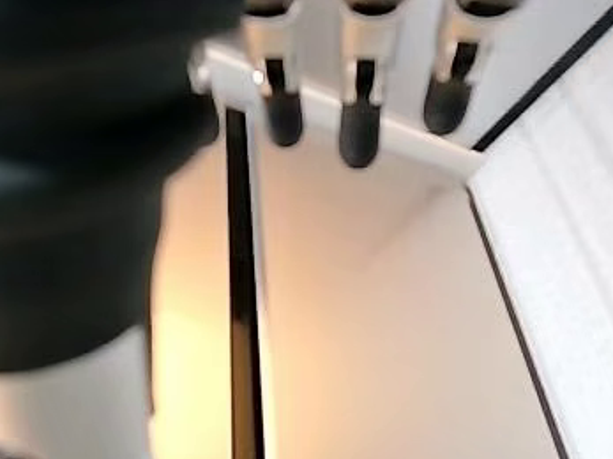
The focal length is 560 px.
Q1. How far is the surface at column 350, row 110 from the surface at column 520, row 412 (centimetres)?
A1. 80.4 cm

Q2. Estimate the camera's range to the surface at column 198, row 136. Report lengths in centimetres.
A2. 7.0 cm

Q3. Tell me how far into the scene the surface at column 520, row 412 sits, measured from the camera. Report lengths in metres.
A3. 0.857 m

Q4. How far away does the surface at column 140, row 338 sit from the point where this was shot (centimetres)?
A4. 8.6 cm

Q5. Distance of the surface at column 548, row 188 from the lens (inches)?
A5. 40.5 in

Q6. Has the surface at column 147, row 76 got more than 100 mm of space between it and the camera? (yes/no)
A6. no

